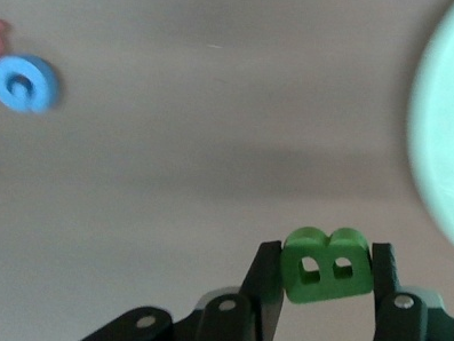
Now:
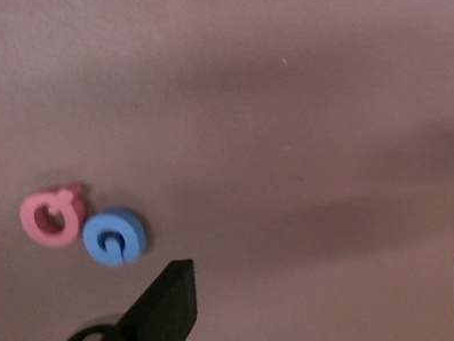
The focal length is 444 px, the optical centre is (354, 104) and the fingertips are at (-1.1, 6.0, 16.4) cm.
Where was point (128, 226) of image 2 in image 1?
[42, 77]
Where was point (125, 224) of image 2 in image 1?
[39, 75]
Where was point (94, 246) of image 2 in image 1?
[0, 84]
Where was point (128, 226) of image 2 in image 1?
[42, 77]
